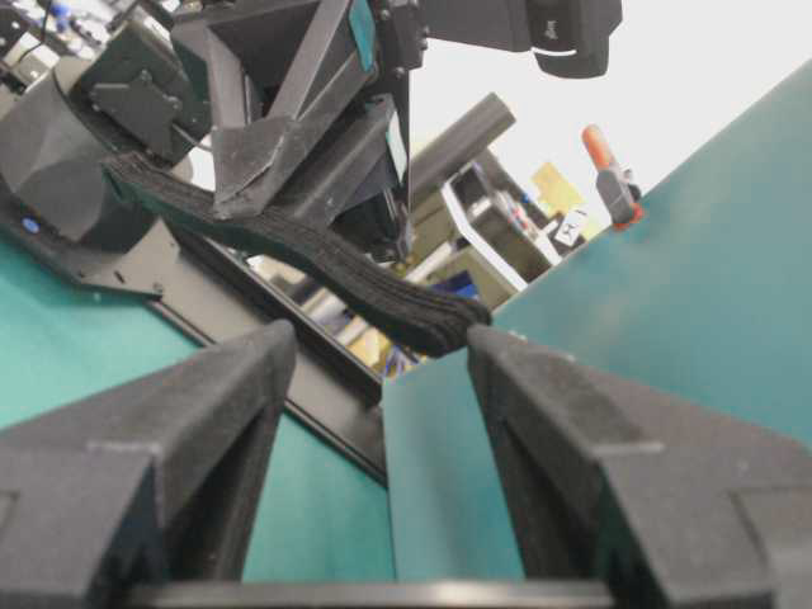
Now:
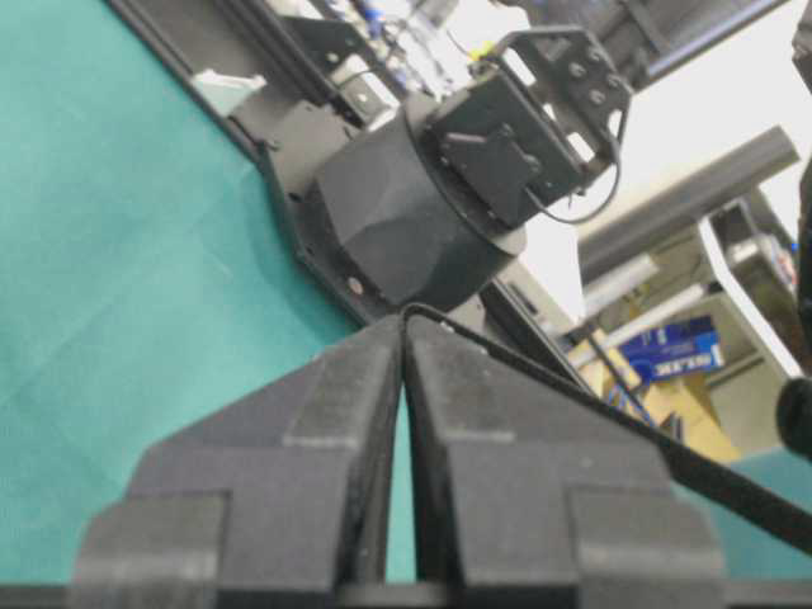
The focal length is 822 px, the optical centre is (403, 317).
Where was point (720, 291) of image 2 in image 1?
[467, 245]
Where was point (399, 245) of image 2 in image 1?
[66, 186]
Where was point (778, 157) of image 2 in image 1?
[498, 120]
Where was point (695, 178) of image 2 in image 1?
[431, 147]
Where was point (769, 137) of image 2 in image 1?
[487, 104]
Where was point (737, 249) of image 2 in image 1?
[475, 205]
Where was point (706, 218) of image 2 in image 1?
[446, 184]
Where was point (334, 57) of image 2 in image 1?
[2, 41]
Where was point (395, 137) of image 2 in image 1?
[46, 93]
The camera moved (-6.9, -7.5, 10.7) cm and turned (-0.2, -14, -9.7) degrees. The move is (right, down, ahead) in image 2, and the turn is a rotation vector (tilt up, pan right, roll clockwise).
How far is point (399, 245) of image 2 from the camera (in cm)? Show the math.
Match in image 1: (66, 186)
Lens distortion: small
Corrected for the turn = (66, 186) rotated by (0.2, 14, 9.7) degrees = (307, 156)
Disparity in x = 307 - 399 = -92 px
Pixels from centre = 307 - 403 = -96 px
Depth = (focal length × move right - pixels from centre × move ahead) / disparity = (822 × (-6.9) - (-96) × 10.7) / (-92) = (-5671.8 - (-1027.2)) / (-92) = -4644.6 / (-92) = 50.5 cm
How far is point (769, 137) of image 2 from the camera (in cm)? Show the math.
Match in image 1: (487, 104)
Lens distortion: small
Corrected for the turn = (487, 104) rotated by (0.2, 14, 9.7) degrees = (737, 123)
Disparity in x = 737 - 769 = -32 px
Pixels from centre = 737 - 403 = 334 px
Depth = (focal length × move right - pixels from centre × move ahead) / disparity = (822 × (-6.9) - 334 × 10.7) / (-32) = (-5671.8 - 3573.8) / (-32) = -9245.6 / (-32) = 288.9 cm
